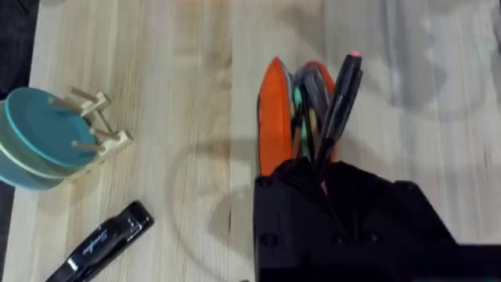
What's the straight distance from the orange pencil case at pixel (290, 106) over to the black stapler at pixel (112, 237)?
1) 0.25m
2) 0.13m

1) 0.25m

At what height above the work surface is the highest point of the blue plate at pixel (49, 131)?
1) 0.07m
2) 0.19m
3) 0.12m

3) 0.12m

